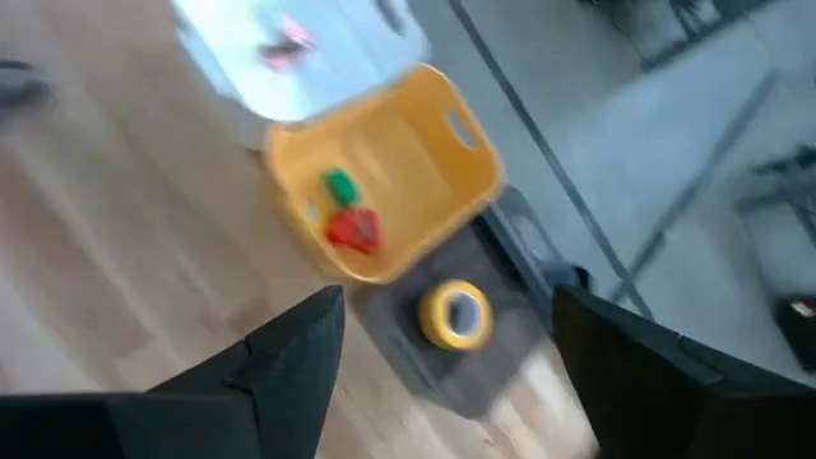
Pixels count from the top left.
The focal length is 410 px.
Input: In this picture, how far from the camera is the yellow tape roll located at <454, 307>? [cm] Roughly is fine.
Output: around 38 cm
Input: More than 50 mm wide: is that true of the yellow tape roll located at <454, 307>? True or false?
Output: true
